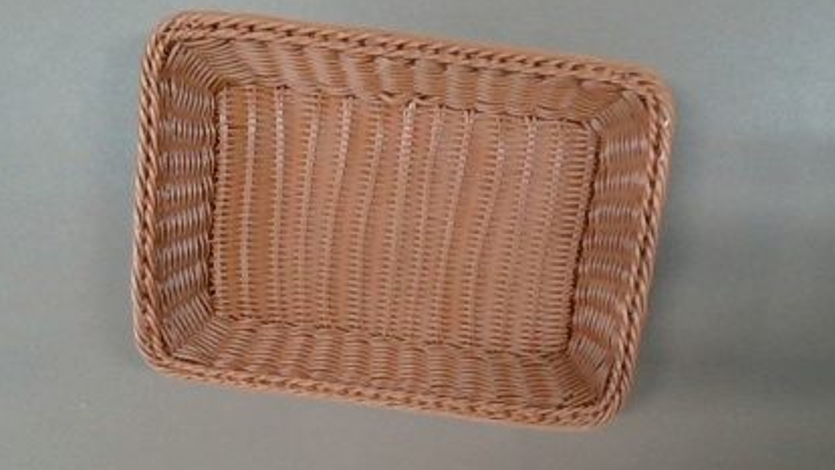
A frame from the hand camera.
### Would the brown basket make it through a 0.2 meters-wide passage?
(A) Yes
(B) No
B

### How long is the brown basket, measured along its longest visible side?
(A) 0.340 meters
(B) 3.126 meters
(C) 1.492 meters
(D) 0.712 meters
A

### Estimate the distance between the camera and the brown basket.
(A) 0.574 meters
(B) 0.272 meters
A

